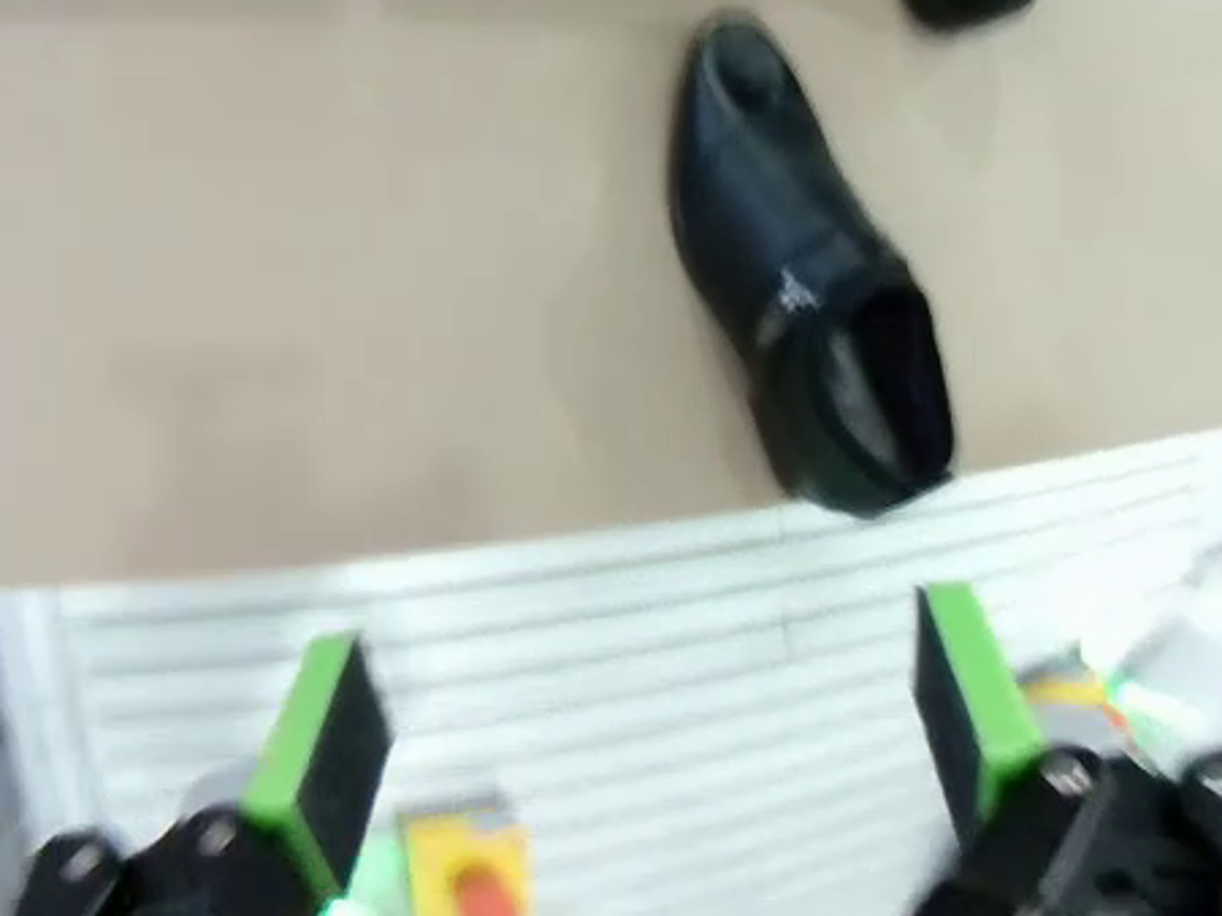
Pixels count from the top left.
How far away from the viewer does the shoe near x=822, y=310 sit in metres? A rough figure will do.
0.45 m
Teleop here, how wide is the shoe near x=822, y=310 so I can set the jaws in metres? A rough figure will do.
0.09 m
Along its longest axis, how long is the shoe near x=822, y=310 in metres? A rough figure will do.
0.26 m
